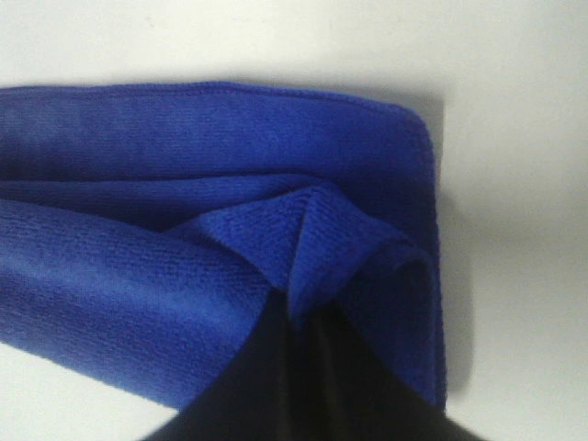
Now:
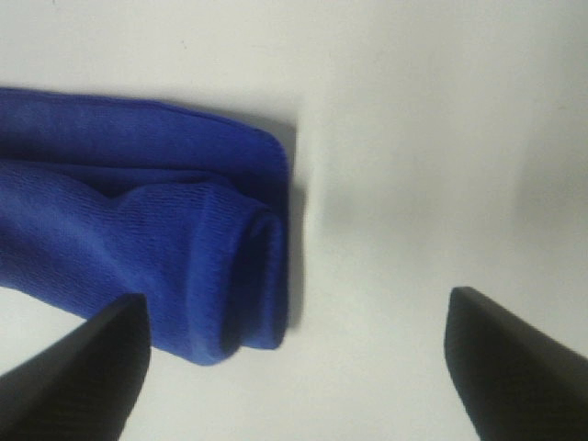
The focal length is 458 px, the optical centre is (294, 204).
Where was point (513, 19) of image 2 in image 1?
out of view
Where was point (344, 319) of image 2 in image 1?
hidden
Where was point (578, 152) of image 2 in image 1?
out of view
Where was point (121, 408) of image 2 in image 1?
on the gripper
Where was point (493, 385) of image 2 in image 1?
on the gripper
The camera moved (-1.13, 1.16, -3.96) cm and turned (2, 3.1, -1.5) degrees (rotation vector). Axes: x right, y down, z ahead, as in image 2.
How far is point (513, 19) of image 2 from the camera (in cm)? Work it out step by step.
In image 1: out of view, so can't triangulate
Depth ≈ 16.1 cm
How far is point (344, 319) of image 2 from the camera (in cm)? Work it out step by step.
In image 1: hidden, so can't triangulate
Depth ≈ 20.2 cm
